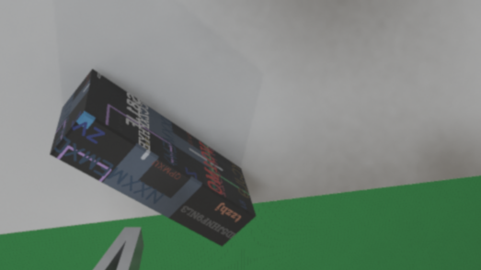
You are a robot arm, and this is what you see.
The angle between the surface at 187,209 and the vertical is 90 deg.
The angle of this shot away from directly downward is 34 deg.
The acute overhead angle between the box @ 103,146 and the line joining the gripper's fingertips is 43 deg.
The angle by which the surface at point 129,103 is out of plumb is 0 deg.
